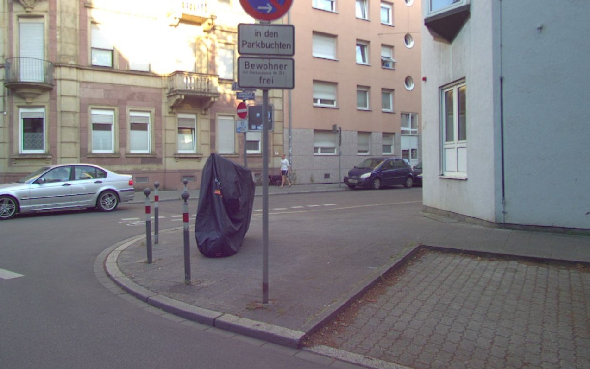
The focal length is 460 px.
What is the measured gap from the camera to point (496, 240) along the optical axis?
792cm

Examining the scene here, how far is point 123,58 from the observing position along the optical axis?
18946mm

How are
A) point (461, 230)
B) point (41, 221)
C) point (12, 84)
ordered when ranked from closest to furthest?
point (461, 230) < point (41, 221) < point (12, 84)

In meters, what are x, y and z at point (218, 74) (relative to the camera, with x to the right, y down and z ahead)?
(-3.77, -5.26, 22.30)

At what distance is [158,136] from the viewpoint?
20.2 meters

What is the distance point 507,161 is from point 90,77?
15.8m

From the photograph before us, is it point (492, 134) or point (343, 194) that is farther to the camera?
point (343, 194)

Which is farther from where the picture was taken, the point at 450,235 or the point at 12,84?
the point at 12,84

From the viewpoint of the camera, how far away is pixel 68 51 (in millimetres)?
17309

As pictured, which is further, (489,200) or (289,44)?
(489,200)

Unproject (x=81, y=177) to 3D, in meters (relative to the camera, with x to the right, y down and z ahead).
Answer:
(-6.03, -0.17, 12.43)

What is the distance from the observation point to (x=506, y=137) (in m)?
9.09

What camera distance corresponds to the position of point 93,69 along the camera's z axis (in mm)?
18061

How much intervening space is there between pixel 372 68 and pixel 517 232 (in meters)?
21.6

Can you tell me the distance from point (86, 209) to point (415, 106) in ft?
80.3

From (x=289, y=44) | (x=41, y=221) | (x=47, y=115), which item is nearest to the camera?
(x=289, y=44)

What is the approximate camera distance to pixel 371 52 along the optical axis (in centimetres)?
2904

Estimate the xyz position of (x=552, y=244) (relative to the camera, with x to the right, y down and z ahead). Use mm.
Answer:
(3846, 865, 7656)

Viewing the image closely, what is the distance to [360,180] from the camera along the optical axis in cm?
2362

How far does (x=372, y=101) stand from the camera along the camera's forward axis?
1147 inches

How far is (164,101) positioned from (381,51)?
15.6 m

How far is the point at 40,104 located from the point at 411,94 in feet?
75.7

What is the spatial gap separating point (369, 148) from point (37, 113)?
62.8ft
